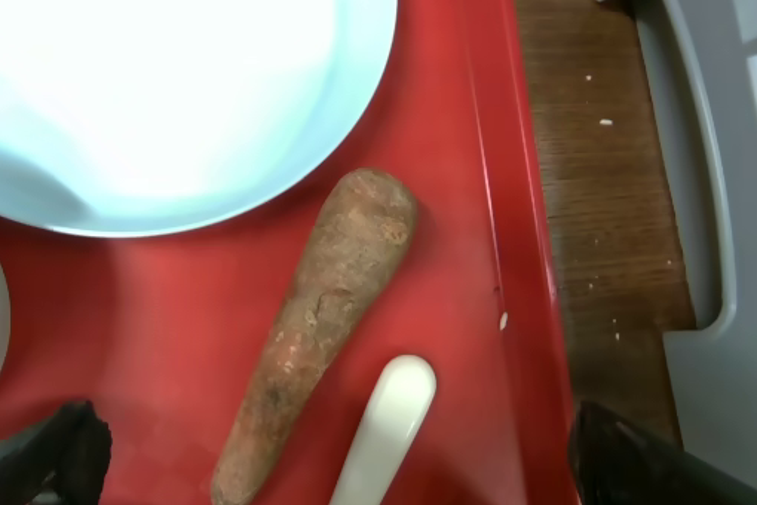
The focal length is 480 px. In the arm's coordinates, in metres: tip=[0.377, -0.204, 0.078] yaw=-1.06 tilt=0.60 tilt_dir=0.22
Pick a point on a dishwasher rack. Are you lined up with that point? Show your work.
Dishwasher rack: pixel (754, 211)
Going straight down, the gripper lands at: (299, 382)
Offset right in the image ≈ 0.161 m
Offset up in the image ≈ 0.061 m
Image right, in the arm's axes = (cos(yaw), sin(yaw)) = (cos(-1.06), sin(-1.06)) = (0.489, -0.872)
Image up, in the arm's axes = (-sin(yaw), cos(yaw)) = (0.872, 0.489)
Move = offset right · image right + offset up · image up = 0.161 · (0.489, -0.872) + 0.061 · (0.872, 0.489) = (0.132, -0.111) m
New position = tip + move = (0.377, -0.204) + (0.132, -0.111) = (0.509, -0.315) m
Distance to move = √(0.132² + (-0.111)²) = 0.172 m
Lined up (within 0.02 m)? 0.172 ≥ 0.02, so no
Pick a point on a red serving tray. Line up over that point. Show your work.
Red serving tray: pixel (459, 211)
Going straight down, the gripper lands at: (299, 382)
Offset right in the image ≈ 0.067 m
Offset up in the image ≈ 0.064 m
Image right, in the arm's axes = (cos(yaw), sin(yaw)) = (cos(-1.06), sin(-1.06)) = (0.489, -0.872)
Image up, in the arm's axes = (-sin(yaw), cos(yaw)) = (0.872, 0.489)
Move = offset right · image right + offset up · image up = 0.067 · (0.489, -0.872) + 0.064 · (0.872, 0.489) = (0.089, -0.027) m
New position = tip + move = (0.377, -0.204) + (0.089, -0.027) = (0.466, -0.231) m
Distance to move = √(0.089² + (-0.027)²) = 0.093 m
Already lined up (within 0.02 m)? 0.093 ≥ 0.02, so no
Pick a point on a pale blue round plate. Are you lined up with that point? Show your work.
Pale blue round plate: pixel (131, 91)
Going straight down, the gripper lands at: (299, 382)
Offset right in the image ≈ -0.061 m
Offset up in the image ≈ 0.100 m
Image right, in the arm's axes = (cos(yaw), sin(yaw)) = (cos(-1.06), sin(-1.06)) = (0.489, -0.872)
Image up, in the arm's axes = (-sin(yaw), cos(yaw)) = (0.872, 0.489)
Move = offset right · image right + offset up · image up = -0.061 · (0.489, -0.872) + 0.100 · (0.872, 0.489) = (0.057, 0.102) m
New position = tip + move = (0.377, -0.204) + (0.057, 0.102) = (0.434, -0.102) m
Distance to move = √(0.057² + 0.102²) = 0.117 m
Lined up (within 0.02 m)? 0.117 ≥ 0.02, so no
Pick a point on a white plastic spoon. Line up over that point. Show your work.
White plastic spoon: pixel (380, 425)
Going straight down, the gripper lands at: (299, 382)
Offset right in the image ≈ 0.031 m
Offset up in the image ≈ -0.018 m
Image right, in the arm's axes = (cos(yaw), sin(yaw)) = (cos(-1.06), sin(-1.06)) = (0.489, -0.872)
Image up, in the arm's axes = (-sin(yaw), cos(yaw)) = (0.872, 0.489)
Move = offset right · image right + offset up · image up = 0.031 · (0.489, -0.872) + (-0.018) · (0.872, 0.489) = (-0.001, -0.036) m
New position = tip + move = (0.377, -0.204) + (-0.001, -0.036) = (0.376, -0.240) m
Distance to move = √((-0.001)² + (-0.036)²) = 0.036 m
Already lined up (within 0.02 m)? 0.036 ≥ 0.02, so no
